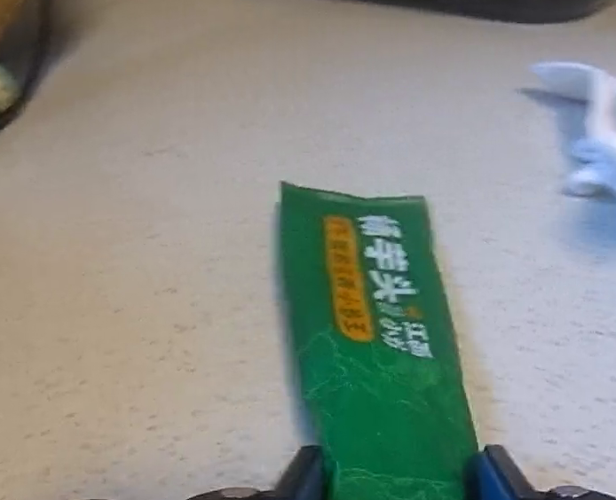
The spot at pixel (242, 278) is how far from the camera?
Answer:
0.239 m
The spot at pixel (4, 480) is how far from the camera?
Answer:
0.179 m
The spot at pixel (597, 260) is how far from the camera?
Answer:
0.227 m
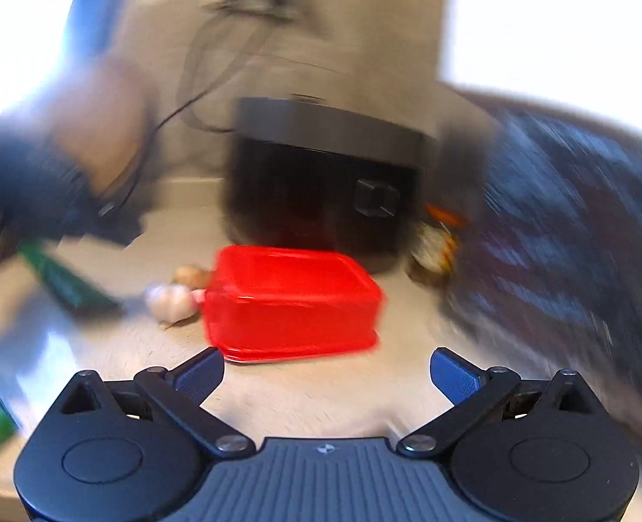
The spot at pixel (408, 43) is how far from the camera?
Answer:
0.526 m
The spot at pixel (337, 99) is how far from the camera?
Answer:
0.713 m
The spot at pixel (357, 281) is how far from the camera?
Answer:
0.307 m
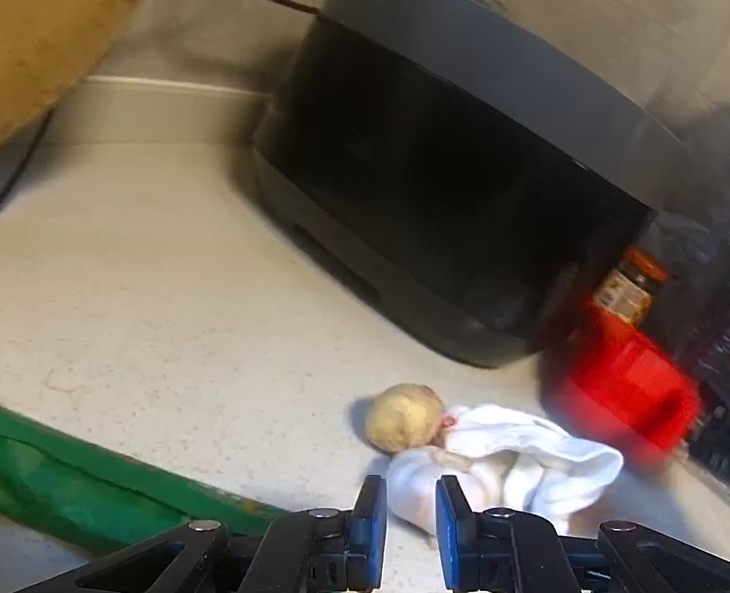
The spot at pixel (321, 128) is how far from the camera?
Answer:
0.387 m
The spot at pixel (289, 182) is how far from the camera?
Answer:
0.409 m
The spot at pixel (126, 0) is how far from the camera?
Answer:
0.258 m
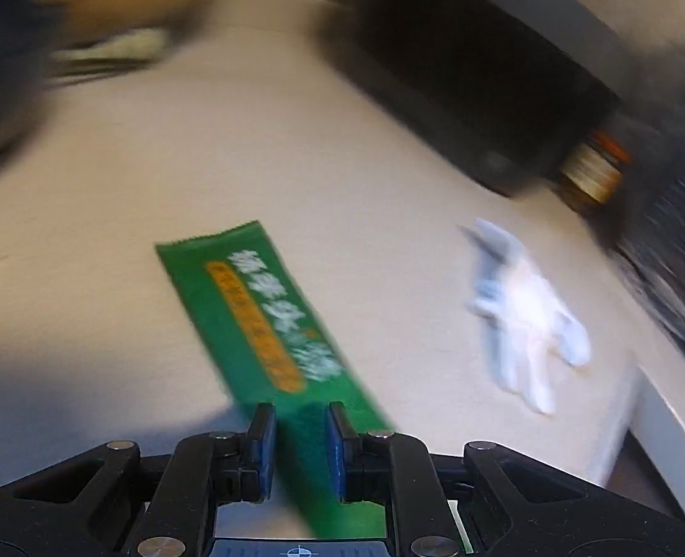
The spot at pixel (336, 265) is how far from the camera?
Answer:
0.270 m
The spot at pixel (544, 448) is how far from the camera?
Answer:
0.245 m
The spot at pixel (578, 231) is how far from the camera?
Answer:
0.547 m
